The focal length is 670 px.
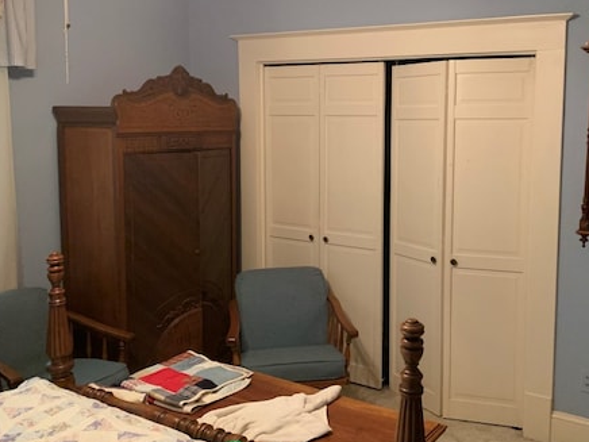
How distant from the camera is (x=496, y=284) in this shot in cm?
344

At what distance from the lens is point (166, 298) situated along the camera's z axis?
365 cm

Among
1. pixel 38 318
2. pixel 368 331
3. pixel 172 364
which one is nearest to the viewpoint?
pixel 172 364

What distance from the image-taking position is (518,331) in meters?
3.43

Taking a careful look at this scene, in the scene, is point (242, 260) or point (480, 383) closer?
point (480, 383)

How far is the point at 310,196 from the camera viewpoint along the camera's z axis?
4.06 meters

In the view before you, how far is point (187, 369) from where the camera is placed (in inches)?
104

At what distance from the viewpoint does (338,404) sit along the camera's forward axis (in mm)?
2395

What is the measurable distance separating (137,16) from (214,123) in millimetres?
781

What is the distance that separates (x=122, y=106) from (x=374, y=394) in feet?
7.00

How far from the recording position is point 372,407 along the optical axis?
2383mm

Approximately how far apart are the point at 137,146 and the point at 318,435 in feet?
6.12

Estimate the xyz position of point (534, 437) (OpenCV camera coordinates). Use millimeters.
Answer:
(1215, 1094, 3364)

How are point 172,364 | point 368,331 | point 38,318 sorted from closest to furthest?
point 172,364, point 38,318, point 368,331

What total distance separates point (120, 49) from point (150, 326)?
1.58 metres

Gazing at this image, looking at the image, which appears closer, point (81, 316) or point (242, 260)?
point (81, 316)

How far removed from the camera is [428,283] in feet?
11.9

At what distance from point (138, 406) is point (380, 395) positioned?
78.2 inches

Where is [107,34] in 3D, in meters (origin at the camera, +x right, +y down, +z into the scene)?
(-1.05, -1.05, 3.79)

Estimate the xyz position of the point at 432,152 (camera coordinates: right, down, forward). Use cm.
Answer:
(74, -37, 352)

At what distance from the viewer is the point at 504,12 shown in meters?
3.18

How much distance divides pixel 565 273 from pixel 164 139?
7.04 ft

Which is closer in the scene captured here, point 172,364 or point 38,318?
point 172,364
